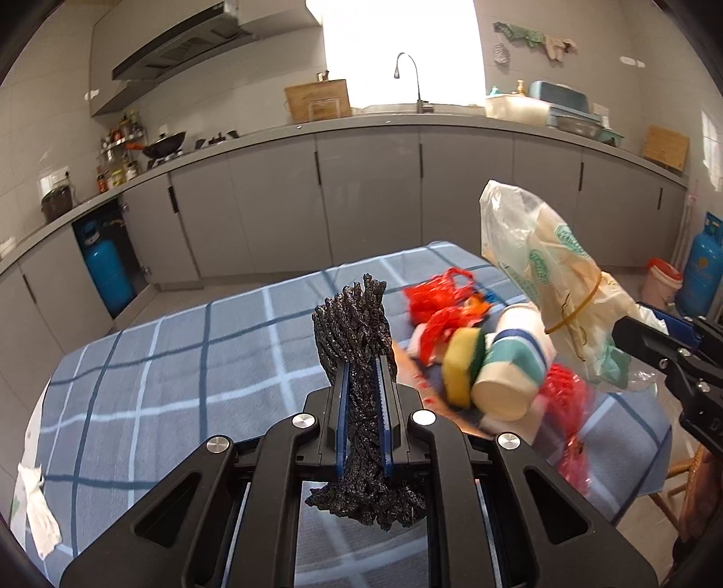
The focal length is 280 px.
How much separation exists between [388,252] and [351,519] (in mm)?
1199

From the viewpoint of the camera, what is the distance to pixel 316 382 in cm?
28.6

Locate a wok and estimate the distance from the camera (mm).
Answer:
[165, 145], 1180 mm

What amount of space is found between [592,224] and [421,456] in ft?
5.369

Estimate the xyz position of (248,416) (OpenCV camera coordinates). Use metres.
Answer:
(-0.114, 0.125, 0.255)

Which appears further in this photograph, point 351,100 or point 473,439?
point 351,100

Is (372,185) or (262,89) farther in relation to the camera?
(262,89)

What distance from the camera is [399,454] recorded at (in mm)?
67

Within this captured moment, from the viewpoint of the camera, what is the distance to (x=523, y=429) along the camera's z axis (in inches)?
7.37

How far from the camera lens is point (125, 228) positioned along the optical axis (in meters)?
1.275

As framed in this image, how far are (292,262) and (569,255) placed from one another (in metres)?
1.335

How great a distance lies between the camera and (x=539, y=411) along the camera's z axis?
0.649 feet

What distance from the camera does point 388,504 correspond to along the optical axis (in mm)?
86

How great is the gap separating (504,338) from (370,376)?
0.477 feet

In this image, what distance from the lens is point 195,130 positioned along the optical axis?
144.1 centimetres

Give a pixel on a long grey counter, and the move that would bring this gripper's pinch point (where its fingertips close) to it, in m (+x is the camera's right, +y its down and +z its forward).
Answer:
[406, 120], offset (0.191, -0.733, 0.805)

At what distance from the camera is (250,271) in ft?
4.617

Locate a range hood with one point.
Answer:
(180, 50)

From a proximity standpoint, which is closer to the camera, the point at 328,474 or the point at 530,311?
the point at 328,474

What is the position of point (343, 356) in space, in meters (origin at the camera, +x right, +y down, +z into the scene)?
(-0.007, 0.027, 0.126)
